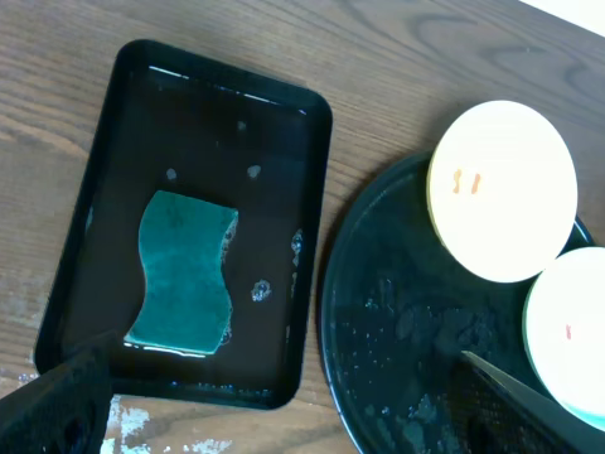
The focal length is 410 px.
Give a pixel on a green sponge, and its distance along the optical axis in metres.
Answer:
[182, 273], 0.314 metres

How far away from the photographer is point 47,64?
13.03 inches

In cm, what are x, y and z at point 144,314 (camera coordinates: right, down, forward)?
(-11.8, 6.6, 29.9)

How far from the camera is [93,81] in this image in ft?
1.12

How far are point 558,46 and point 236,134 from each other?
48.2 centimetres

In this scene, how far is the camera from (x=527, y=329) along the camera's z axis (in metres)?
0.42

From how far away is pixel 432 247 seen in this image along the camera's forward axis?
0.42 meters

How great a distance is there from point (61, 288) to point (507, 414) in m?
0.30

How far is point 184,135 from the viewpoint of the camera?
0.35m

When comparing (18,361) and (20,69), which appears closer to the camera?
(18,361)

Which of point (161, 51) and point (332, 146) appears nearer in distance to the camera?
point (161, 51)

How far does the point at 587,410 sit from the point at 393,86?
0.39 metres

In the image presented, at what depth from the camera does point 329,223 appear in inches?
15.45

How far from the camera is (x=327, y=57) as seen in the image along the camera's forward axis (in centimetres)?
43.2

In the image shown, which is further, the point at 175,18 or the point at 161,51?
the point at 175,18

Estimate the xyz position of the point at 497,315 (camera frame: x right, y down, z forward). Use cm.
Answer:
(20.2, 9.2, 43.4)

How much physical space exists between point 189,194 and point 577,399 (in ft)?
1.44

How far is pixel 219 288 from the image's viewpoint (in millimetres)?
323
